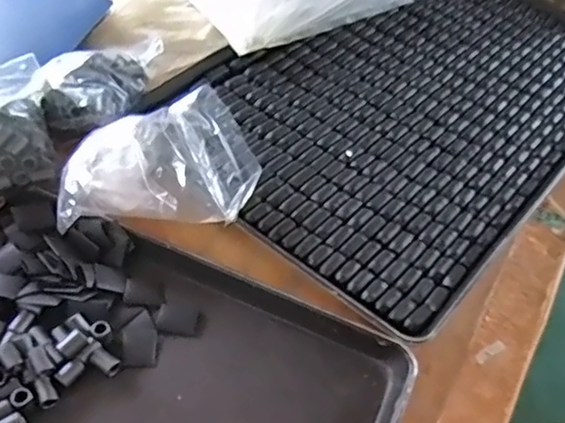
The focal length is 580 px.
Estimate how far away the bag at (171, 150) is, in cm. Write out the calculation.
Endpoints: (62, 170), (260, 170)
Real span ~ 18.0 cm
Span in the image = 260 - 62 = 198 px
Depth = focal length * real span / span in the image = 580 * 18.0 / 198 = 52.7 cm
